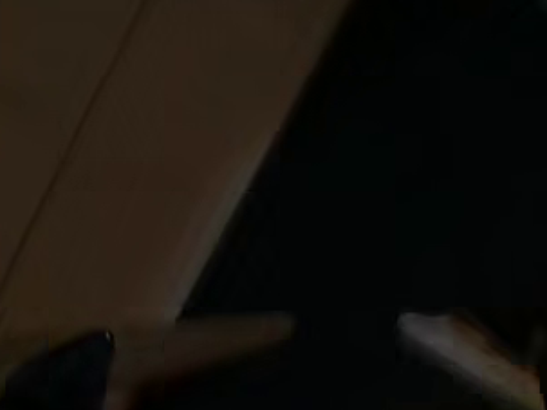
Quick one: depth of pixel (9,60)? 78.9cm.
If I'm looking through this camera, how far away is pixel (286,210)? 66.2cm.
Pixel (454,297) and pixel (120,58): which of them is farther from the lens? Pixel (120,58).
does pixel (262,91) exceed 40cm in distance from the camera Yes.
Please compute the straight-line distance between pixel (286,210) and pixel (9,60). 35.0cm.
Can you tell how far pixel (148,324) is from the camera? 69.9cm.
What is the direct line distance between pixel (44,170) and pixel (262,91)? 24.9cm.
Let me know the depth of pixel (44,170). 76.1cm.
